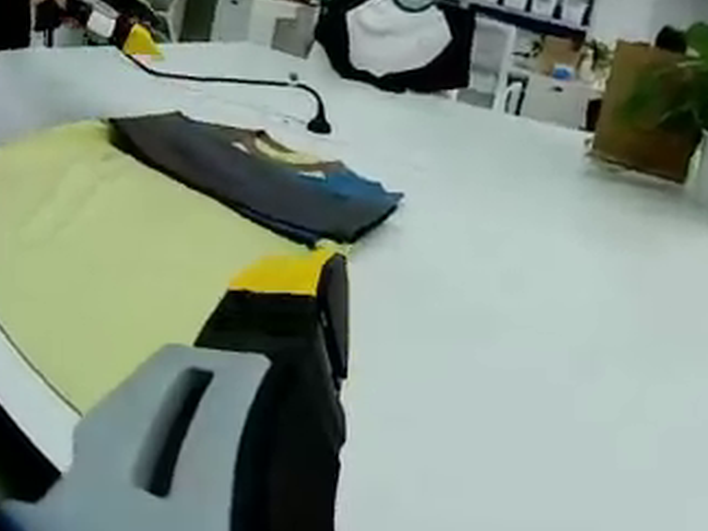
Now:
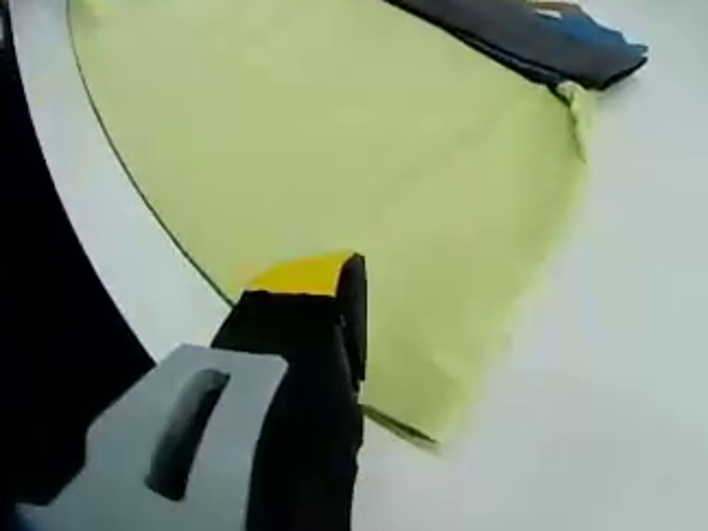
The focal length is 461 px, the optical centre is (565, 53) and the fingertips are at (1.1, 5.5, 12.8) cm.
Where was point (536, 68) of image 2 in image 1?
[296, 230]
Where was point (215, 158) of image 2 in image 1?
[62, 326]
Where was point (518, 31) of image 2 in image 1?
[282, 196]
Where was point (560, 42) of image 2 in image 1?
[319, 202]
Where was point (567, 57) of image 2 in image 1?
[322, 216]
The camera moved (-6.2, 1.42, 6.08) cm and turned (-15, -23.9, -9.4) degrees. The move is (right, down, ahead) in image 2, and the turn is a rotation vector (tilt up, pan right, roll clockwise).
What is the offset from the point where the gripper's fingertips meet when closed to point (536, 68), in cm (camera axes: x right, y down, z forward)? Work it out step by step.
In image 1: (296, 230)
Lens distortion: too large to triangulate
Estimated depth ≈ 33.0 cm
Right of the camera = (x - centre x) × depth / focal length = (536 - 565) × 33.0 / 461 = -2.1 cm
Down from the camera = (y - centre y) × depth / focal length = (68 - 53) × 33.0 / 461 = 1.1 cm
Offset = (right, down, depth) - fingertips = (-2.1, 1.1, 33.0) - (1.1, 5.5, 12.8) = (-3.2, -4.4, 20.2) cm
Between the fingers? no
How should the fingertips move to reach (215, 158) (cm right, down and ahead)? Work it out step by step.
In image 1: (62, 326)
Lens distortion: too large to triangulate
Estimated depth ≈ 15.6 cm
Right of the camera ≈ -15.4 cm
Down from the camera ≈ 4.6 cm
Offset = (right, down, depth) - fingertips = (-15.4, 4.6, 15.6) - (1.1, 5.5, 12.8) = (-16.5, -0.9, 2.8) cm
Between the fingers? no
